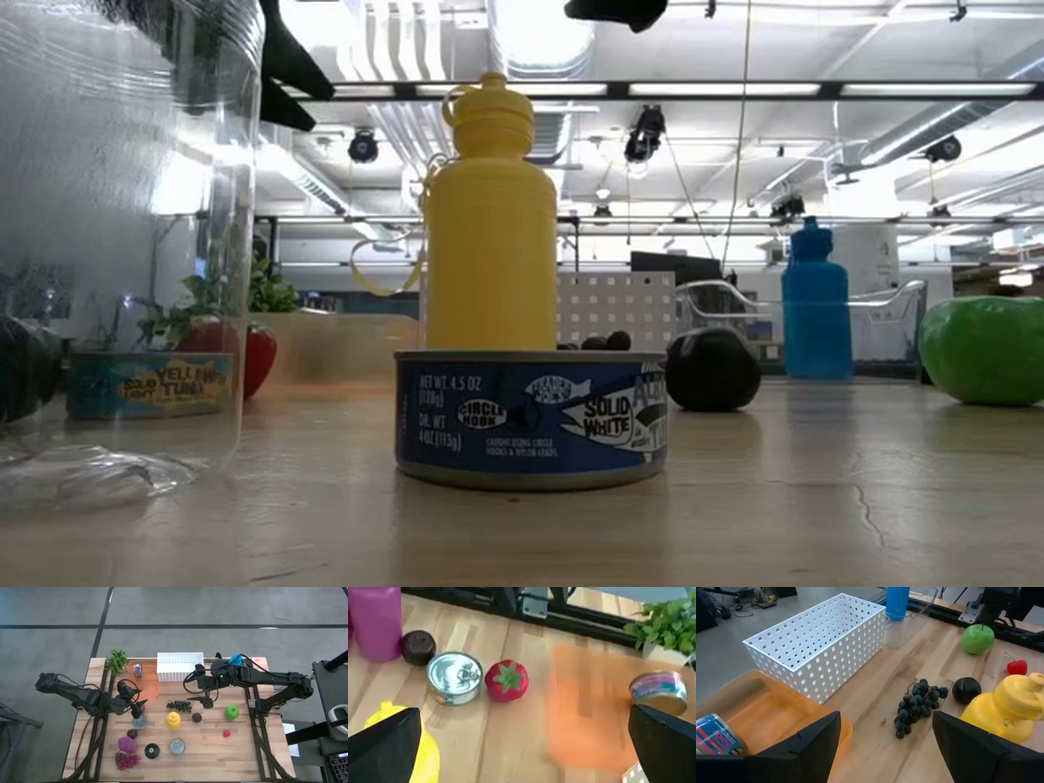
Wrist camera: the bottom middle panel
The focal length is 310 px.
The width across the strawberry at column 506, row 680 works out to 6 cm.
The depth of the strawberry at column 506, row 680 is 46 cm.
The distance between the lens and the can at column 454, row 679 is 47 cm.
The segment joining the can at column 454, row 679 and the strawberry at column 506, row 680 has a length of 8 cm.
